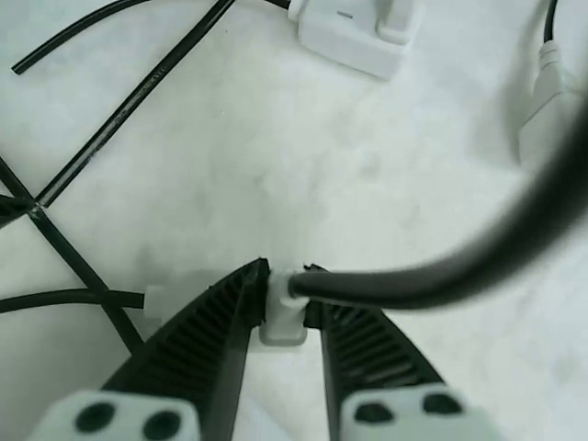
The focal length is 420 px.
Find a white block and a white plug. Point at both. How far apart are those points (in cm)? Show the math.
White block: at (349, 38), depth ≈ 16.8 cm
White plug: at (282, 317), depth ≈ 12.0 cm
Difference across the image ≈ 10.4 cm
Depth difference = 16.8 - 12.0 = 4.8 cm
Distance = √(difference across the image² + depth difference²) = √(10.4² + 4.8²) = 11.5 cm
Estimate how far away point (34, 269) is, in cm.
15.0
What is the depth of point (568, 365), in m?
0.16
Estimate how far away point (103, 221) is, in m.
0.16
